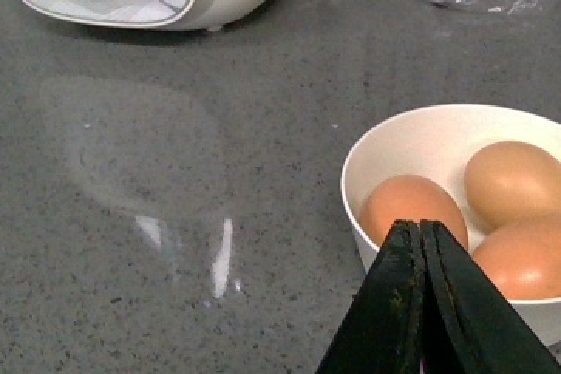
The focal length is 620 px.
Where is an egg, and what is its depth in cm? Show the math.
Pixel: (405, 197)
Opposite edges: (362, 208), (461, 213)
Size in pixels = √((461 - 362)² + (213 - 208)²) = 99 px
Physical size ≈ 4.0 cm
Distance = focal length × physical size / size in pixels = 620 × 4.0 / 99 = 25.1 cm
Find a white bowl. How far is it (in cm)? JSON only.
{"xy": [433, 139], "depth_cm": 29.5}
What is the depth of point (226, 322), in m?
0.24
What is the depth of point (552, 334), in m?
0.22
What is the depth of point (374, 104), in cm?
38.6
